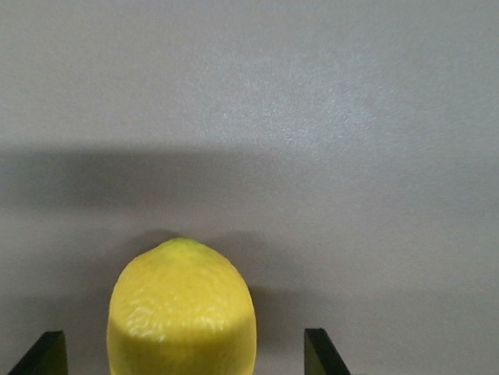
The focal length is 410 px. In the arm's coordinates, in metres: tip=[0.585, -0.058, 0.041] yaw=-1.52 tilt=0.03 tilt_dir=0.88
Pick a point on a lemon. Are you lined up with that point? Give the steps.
Lemon: pixel (183, 338)
Where the gripper would land: (186, 335)
Error right in the image ≈ -0.001 m
Error up in the image ≈ 0.001 m
Image right, in the arm's axes = (cos(yaw), sin(yaw)) = (cos(-1.52), sin(-1.52)) = (0.051, -0.999)
Image up, in the arm's axes = (-sin(yaw), cos(yaw)) = (0.999, 0.051)
Move = error right * image right + error up * image up = -0.001 * (0.051, -0.999) + 0.001 * (0.999, 0.051) = (0.001, 0.001) m
New position = tip + move = (0.585, -0.058) + (0.001, 0.001) = (0.586, -0.057) m
Length of the move = sqrt(0.001^2 + 0.001^2) = 0.001 m
Lined up (within 0.02 m)? 0.001 < 0.02, so yes
